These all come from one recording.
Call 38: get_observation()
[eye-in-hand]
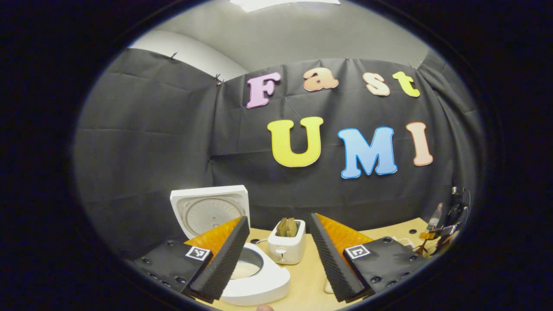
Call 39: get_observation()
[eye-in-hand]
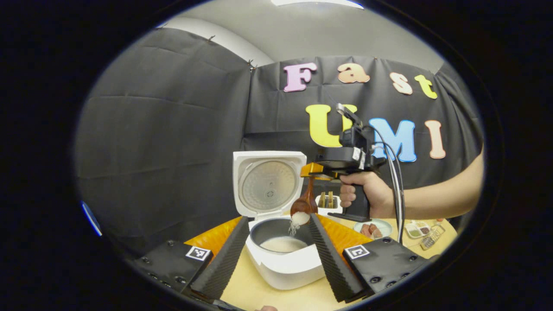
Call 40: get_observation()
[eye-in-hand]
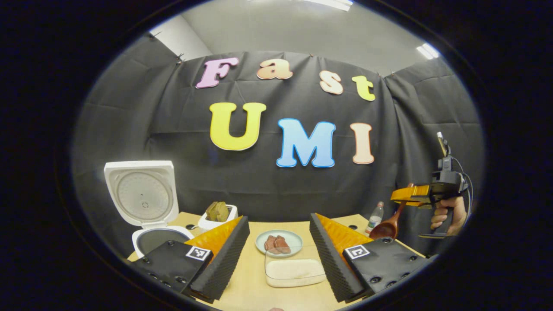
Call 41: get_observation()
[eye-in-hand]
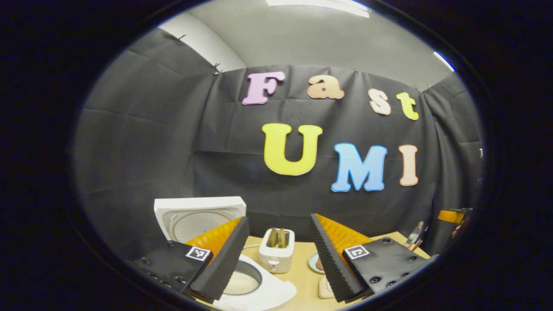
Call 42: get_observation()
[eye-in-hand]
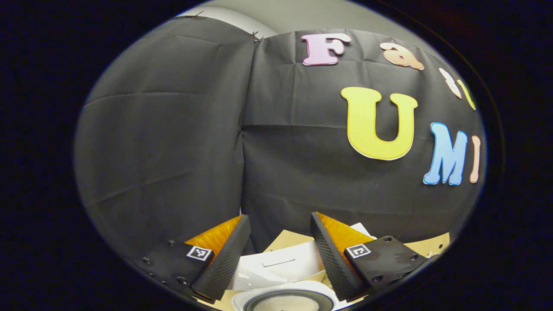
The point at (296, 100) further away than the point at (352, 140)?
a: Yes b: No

a

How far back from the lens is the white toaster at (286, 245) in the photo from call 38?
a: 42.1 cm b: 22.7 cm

a

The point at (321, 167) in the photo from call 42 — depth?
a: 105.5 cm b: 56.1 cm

b

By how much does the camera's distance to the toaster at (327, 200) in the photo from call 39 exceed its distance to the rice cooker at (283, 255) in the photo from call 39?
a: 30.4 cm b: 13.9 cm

a

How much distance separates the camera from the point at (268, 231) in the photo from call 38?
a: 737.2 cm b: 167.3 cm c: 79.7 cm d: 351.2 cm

c

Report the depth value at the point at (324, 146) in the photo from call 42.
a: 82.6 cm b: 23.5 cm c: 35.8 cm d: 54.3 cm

d

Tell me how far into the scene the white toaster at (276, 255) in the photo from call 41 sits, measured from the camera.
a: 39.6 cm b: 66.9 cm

a

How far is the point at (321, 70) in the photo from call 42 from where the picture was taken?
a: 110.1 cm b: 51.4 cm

b

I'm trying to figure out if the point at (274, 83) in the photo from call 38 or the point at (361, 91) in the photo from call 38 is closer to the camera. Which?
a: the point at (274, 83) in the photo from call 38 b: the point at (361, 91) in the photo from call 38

b

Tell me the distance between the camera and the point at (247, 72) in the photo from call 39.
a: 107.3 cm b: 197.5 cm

a

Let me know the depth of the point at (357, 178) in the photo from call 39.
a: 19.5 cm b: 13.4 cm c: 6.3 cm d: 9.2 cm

a

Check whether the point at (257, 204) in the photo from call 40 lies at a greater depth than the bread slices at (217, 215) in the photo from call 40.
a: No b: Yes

b

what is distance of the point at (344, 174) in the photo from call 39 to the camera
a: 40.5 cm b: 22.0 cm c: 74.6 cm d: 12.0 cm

b

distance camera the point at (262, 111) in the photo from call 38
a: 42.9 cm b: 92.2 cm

b

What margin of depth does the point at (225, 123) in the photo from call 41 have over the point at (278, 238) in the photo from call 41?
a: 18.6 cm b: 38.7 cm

b

